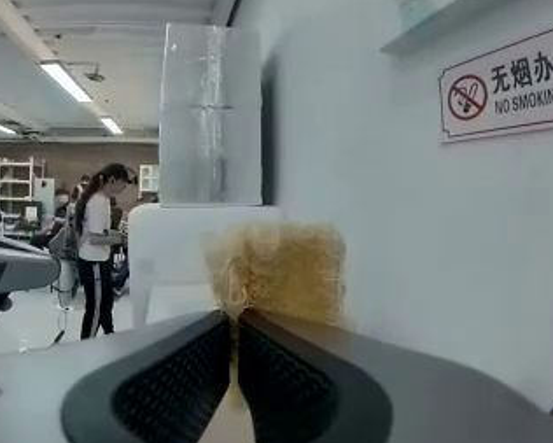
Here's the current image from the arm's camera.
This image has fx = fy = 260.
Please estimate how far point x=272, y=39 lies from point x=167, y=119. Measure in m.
0.583 metres.
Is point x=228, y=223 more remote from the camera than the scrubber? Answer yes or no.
Yes.
